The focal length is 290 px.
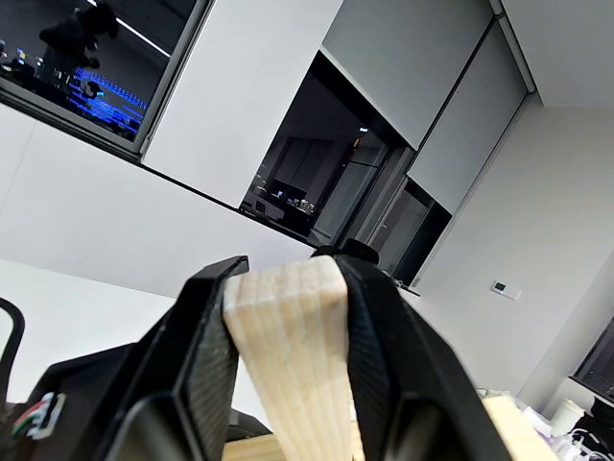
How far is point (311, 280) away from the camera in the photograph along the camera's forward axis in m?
0.08

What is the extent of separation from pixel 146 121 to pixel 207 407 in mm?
1404

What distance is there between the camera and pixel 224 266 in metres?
0.09

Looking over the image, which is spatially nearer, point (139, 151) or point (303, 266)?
point (303, 266)

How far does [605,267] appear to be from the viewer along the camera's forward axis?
5.514 ft

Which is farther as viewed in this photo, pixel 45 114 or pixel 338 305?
pixel 45 114

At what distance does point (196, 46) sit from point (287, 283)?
131.1 centimetres

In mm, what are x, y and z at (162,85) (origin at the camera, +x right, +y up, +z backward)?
(-537, 640, -1159)

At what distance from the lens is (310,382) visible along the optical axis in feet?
0.29

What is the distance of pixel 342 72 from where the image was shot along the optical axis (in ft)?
4.88

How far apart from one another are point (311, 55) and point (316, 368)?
148.1 cm

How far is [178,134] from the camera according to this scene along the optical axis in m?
1.16

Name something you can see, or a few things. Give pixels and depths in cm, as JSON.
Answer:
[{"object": "wooden leg", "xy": [289, 307], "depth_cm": 7.3}]

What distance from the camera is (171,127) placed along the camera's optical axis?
3.748 feet

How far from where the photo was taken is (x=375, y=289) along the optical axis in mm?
69

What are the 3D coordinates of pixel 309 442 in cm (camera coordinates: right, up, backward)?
(0.4, -7.0, -10.5)

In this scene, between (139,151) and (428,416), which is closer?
(428,416)

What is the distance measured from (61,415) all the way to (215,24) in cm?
133.7
